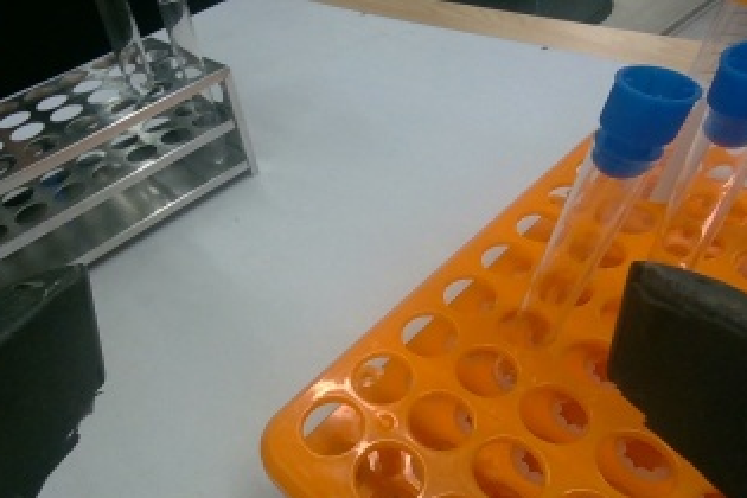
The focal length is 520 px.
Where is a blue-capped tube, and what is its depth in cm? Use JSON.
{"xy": [655, 96], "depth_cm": 10.8}
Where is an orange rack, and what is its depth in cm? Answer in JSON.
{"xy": [463, 451], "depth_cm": 14.2}
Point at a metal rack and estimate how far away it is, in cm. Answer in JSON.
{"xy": [133, 150], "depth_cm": 30.1}
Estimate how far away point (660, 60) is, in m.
0.401
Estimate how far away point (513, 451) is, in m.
0.141
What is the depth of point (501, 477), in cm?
13.7
